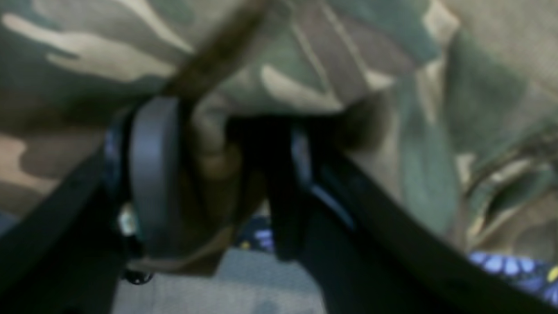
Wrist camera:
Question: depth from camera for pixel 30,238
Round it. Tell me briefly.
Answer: The estimated depth of pixel 30,238 from the camera is 6 centimeters.

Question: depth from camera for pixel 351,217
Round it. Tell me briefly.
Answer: The estimated depth of pixel 351,217 from the camera is 8 centimeters.

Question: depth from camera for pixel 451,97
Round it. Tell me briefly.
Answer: The estimated depth of pixel 451,97 from the camera is 9 centimeters.

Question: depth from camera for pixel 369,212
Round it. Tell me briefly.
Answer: The estimated depth of pixel 369,212 from the camera is 8 centimeters.

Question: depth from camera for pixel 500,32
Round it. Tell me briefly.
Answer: The estimated depth of pixel 500,32 from the camera is 10 centimeters.

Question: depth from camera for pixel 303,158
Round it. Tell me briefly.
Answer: The estimated depth of pixel 303,158 from the camera is 9 centimeters.

